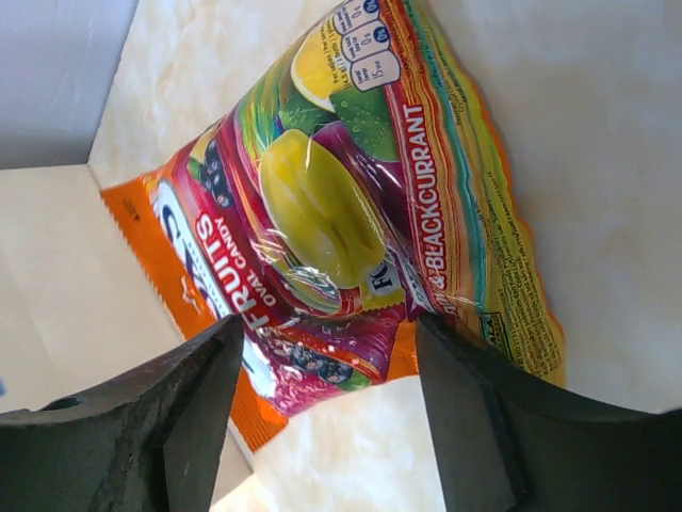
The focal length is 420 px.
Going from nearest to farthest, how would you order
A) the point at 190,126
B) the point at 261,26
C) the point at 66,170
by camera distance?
the point at 261,26
the point at 190,126
the point at 66,170

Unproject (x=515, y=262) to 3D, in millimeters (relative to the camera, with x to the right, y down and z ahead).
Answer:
(47, 1, 113)

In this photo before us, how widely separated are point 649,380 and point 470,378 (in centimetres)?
5.8

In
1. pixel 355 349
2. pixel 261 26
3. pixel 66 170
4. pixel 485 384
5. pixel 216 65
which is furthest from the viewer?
pixel 66 170

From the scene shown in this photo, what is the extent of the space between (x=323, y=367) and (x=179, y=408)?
0.061m

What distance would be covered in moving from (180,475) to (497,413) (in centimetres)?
6.5

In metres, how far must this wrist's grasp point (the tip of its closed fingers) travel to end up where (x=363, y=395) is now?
0.054

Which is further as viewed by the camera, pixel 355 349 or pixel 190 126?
pixel 190 126

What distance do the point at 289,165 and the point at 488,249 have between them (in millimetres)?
58

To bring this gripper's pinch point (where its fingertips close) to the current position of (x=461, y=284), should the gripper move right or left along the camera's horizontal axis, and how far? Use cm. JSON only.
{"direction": "right", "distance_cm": 3.7}

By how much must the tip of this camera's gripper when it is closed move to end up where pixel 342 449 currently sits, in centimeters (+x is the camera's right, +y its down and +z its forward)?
(0.5, 7.3, 5.5)

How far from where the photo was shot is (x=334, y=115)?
108 millimetres

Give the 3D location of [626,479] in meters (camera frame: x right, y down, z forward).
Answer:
(0.033, 0.025, 0.048)

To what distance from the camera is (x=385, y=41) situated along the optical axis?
10.3 cm

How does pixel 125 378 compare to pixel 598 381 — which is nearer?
pixel 125 378

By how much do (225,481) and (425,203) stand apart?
0.243 metres

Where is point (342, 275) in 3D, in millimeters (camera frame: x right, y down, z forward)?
(1, 5, 122)

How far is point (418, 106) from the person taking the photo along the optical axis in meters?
0.103

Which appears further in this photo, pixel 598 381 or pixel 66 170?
pixel 66 170

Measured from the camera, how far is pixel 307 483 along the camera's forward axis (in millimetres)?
234

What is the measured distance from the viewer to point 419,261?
0.376 ft

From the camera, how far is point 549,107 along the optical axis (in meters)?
0.109

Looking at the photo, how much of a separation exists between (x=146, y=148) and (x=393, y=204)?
0.680 feet

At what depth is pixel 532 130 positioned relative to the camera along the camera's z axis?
4.47 inches

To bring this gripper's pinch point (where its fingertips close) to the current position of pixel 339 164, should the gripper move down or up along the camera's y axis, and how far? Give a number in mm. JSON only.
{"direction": "up", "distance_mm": 45}

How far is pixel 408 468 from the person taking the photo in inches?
6.96

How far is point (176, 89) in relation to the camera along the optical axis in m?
0.220
